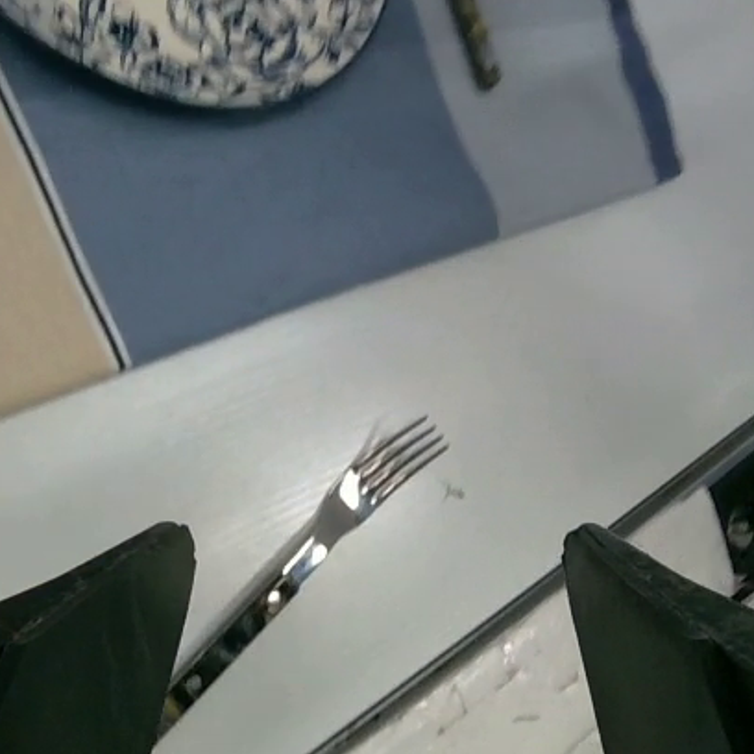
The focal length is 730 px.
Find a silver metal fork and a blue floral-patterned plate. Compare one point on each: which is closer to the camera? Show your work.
Silver metal fork: at (390, 459), depth: about 35.8 cm
Blue floral-patterned plate: at (226, 48), depth: about 30.8 cm
Compare the depths: 30.8 < 35.8
Closer: blue floral-patterned plate
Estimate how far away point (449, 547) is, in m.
0.379
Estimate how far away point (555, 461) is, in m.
0.423
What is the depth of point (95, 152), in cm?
28.0
